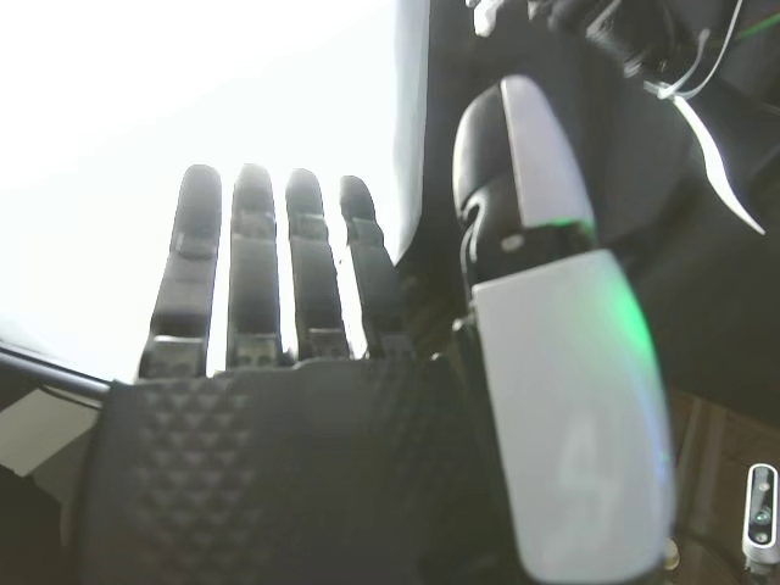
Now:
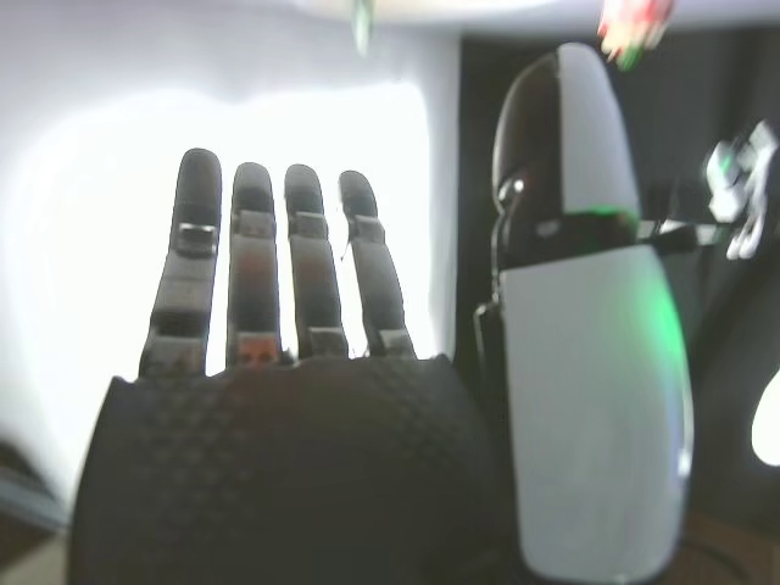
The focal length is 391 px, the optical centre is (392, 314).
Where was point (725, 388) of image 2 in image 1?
[690, 254]
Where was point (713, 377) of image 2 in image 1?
[680, 242]
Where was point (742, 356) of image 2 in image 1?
[714, 222]
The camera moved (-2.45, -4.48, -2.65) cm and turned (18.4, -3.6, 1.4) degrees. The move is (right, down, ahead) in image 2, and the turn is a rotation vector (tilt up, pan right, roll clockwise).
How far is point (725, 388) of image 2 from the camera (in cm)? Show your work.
Match in image 1: (690, 254)
Lens distortion: too large to triangulate
Depth by eye: about 73.0 cm
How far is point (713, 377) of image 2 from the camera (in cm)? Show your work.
Match in image 1: (680, 242)
Lens distortion: too large to triangulate
Depth by eye: about 73.3 cm
